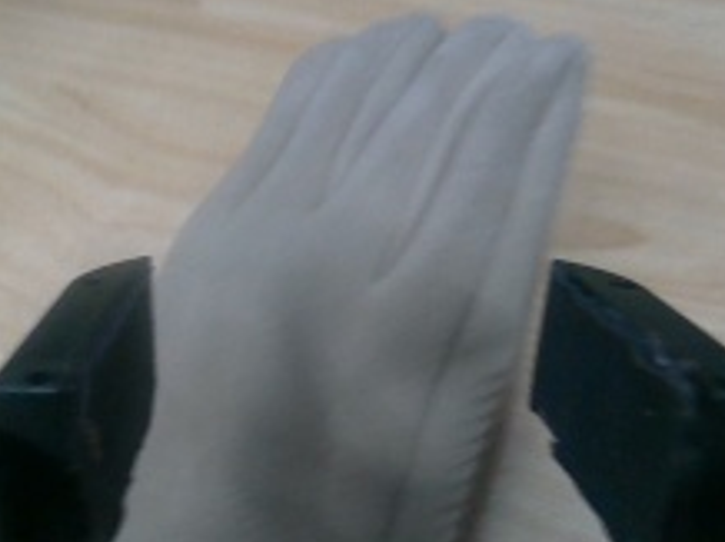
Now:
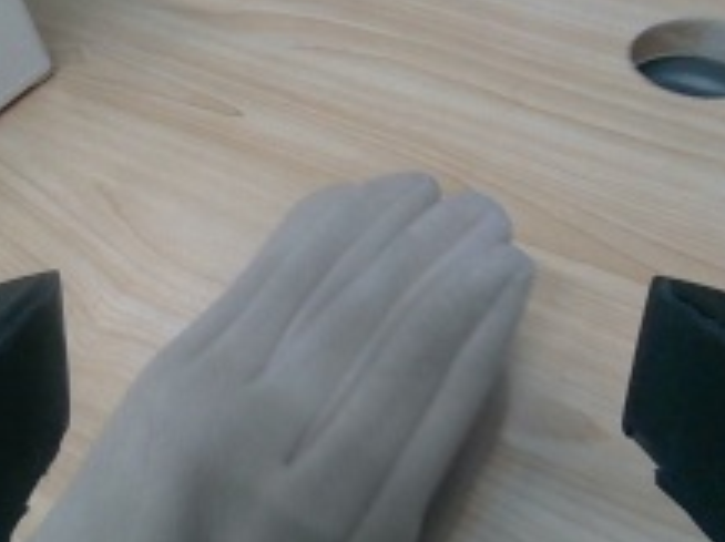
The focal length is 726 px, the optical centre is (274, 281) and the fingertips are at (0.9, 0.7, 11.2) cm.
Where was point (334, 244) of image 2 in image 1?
[358, 80]
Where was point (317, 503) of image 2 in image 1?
[420, 308]
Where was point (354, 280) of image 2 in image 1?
[398, 102]
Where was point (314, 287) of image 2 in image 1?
[354, 116]
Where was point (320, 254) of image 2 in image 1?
[342, 92]
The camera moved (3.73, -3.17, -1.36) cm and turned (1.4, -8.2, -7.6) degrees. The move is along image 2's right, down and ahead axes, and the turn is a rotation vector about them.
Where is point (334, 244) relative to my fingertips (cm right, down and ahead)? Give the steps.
In image 1: (358, 80)
Lens distortion: small
With the camera's turn undone = (358, 80) rotated by (-1.4, 8.2, 7.6) degrees = (490, 113)
Disparity in x = 490 - 334 = 156 px
Pixels from centre = 490 - 274 = 216 px
Depth = (focal length * move right - pixels from centre * move ahead) / disparity = (726 * 3.73 - 216 * (-1.36)) / 156 = (2707.98 - (-293.76)) / 156 = 3001.74 / 156 = 19.2 cm
Right of the camera = (x - centre x) * depth / focal length = (334 - 274) * 19.2 / 726 = 1.6 cm
Down from the camera = (y - centre y) * depth / focal length = (244 - 281) * 19.2 / 726 = -1.0 cm
Offset = (right, down, depth) - fingertips = (1.6, -1.0, 19.2) - (0.9, 0.7, 11.2) = (0.7, -1.7, 8.0) cm
Would closing now pinch that exact spot? no
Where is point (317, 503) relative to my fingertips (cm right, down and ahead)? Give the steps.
In image 1: (420, 308)
Lens distortion: small
With the camera's turn undone = (420, 308) rotated by (-1.4, 8.2, 7.6) degrees = (526, 354)
Disparity in x = 526 - 317 = 209 px
Pixels from centre = 526 - 274 = 252 px
Depth = (focal length * move right - pixels from centre * move ahead) / disparity = (726 * 3.73 - 252 * (-1.36)) / 209 = (2707.98 - (-342.72)) / 209 = 3050.7 / 209 = 14.6 cm
Right of the camera = (x - centre x) * depth / focal length = (317 - 274) * 14.6 / 726 = 0.9 cm
Down from the camera = (y - centre y) * depth / focal length = (503 - 281) * 14.6 / 726 = 4.5 cm
Offset = (right, down, depth) - fingertips = (0.9, 4.5, 14.6) - (0.9, 0.7, 11.2) = (0.0, 3.8, 3.4) cm
Would closing now pinch that exact spot? no
